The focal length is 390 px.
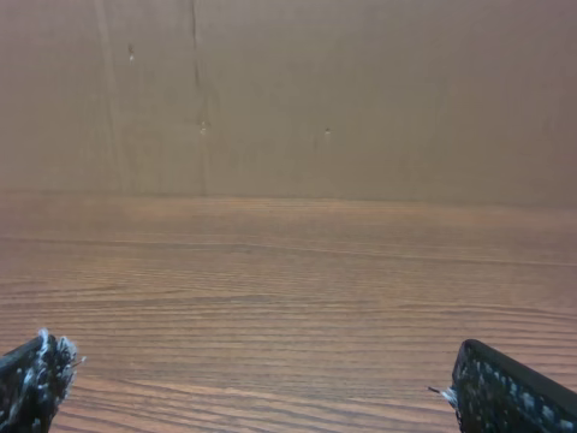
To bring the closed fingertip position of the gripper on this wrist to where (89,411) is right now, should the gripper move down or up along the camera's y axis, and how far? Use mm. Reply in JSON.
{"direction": "down", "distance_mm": 113}

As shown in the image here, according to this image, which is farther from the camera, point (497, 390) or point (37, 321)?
point (37, 321)

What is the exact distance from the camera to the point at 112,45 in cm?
55.6

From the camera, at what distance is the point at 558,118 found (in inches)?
22.48

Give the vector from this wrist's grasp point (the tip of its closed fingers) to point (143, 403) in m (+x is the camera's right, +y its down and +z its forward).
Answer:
(-0.106, 0.110, 0.199)

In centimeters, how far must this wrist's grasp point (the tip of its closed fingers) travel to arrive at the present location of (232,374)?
25.0

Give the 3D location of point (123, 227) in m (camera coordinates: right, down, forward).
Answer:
(-0.237, 0.016, 0.546)

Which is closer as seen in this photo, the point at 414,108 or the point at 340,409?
the point at 340,409

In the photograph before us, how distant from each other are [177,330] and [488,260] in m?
0.370

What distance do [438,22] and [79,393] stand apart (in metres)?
0.586

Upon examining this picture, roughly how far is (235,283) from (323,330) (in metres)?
0.118

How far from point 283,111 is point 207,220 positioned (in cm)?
19.9

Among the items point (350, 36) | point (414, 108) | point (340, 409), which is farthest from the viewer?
point (414, 108)

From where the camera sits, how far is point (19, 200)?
0.631m

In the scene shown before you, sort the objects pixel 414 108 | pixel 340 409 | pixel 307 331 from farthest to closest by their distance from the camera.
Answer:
1. pixel 414 108
2. pixel 307 331
3. pixel 340 409

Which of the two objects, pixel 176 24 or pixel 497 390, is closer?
pixel 497 390

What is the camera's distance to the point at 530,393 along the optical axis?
0.237 ft

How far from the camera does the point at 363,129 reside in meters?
0.592

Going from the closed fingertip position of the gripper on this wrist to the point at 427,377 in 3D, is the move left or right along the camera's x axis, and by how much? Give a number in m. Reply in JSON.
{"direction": "right", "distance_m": 0.119}

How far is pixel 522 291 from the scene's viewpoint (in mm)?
427

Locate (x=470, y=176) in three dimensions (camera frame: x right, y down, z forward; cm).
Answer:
(27.9, -6.2, 61.4)

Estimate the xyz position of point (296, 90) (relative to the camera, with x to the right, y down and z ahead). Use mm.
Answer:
(11, -184, 572)

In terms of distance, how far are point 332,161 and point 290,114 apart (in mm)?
98

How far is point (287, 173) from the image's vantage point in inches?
24.70

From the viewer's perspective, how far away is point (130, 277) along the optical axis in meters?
0.441

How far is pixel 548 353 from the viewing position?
13.77 inches

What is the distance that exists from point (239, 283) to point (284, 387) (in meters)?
0.148
